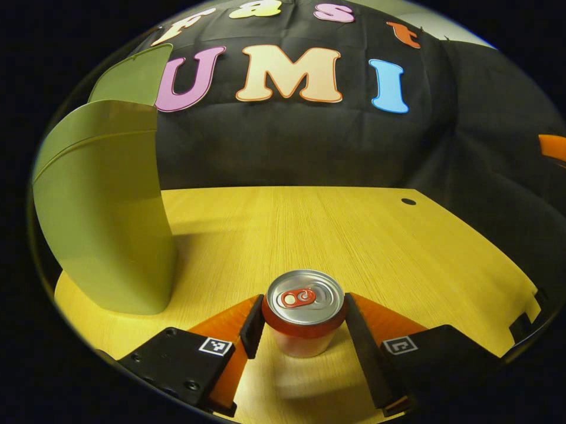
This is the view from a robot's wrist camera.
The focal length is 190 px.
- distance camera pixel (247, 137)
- Approx. 55.9cm
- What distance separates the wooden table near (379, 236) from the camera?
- Approx. 34.3cm
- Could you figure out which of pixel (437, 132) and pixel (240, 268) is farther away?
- Pixel (437, 132)
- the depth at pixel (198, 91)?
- Approx. 45.5cm
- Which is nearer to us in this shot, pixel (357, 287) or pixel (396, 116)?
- Pixel (357, 287)
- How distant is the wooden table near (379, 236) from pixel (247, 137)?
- Approx. 50.4cm
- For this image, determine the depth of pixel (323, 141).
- Approx. 56.5cm
